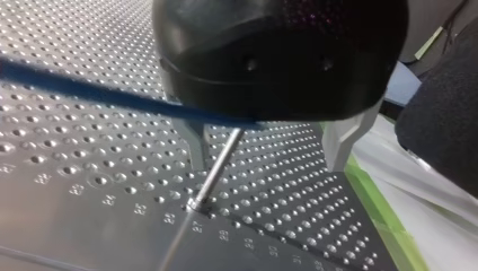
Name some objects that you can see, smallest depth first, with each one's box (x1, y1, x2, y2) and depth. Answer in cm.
1. perforated metal board: [0, 0, 396, 271]; 21.9 cm
2. metal rod: [191, 128, 245, 210]; 22.6 cm
3. green tape: [344, 155, 428, 271]; 35.2 cm
4. green tape: [415, 26, 443, 60]; 122.9 cm

